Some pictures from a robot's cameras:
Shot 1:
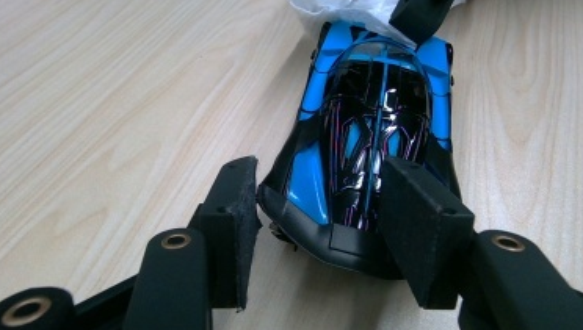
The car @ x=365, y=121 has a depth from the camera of 11 cm.
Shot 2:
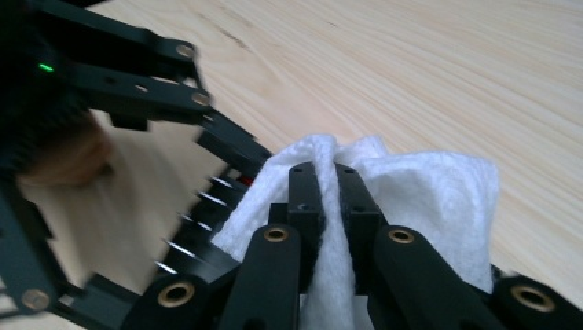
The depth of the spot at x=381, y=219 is 8 cm.
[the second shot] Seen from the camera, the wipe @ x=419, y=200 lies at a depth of 10 cm.
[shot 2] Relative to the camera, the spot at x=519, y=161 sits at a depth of 17 cm.
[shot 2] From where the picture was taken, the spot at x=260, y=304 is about 5 cm away.
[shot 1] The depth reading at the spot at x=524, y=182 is 14 cm.
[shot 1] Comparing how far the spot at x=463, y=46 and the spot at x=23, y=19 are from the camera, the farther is the spot at x=23, y=19.
